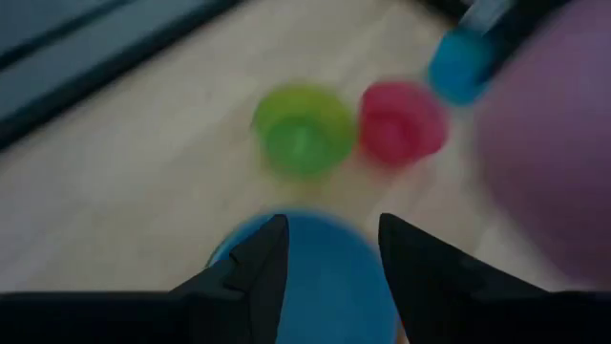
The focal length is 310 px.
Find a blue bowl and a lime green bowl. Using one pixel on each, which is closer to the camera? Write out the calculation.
Blue bowl: pixel (338, 307), depth ≈ 29.0 cm
Lime green bowl: pixel (304, 123), depth ≈ 40.8 cm
Compare the depths: 29.0 < 40.8
Closer to the camera: blue bowl
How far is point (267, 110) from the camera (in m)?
0.378
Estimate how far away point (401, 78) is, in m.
0.482
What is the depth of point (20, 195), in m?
0.310
